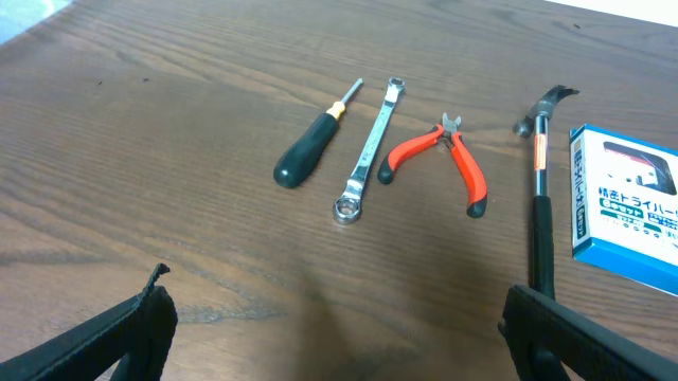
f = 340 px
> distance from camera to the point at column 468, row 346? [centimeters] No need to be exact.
From where the picture was taken, the point at column 468, row 346 is about 20 cm away.
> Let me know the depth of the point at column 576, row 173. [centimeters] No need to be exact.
Seen from the camera, the point at column 576, row 173 lies at a depth of 28 cm.
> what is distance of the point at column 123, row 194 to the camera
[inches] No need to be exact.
From where the picture was taken, the point at column 123, row 194 is about 9 in away.
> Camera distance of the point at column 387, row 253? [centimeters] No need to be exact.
In camera coordinates, the point at column 387, row 253 has a depth of 23 cm.
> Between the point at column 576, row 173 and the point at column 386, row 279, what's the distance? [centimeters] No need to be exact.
Measured in 3D, the distance from the point at column 576, row 173 to the point at column 386, row 279 is 19 cm.
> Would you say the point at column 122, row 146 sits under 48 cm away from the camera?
Yes.
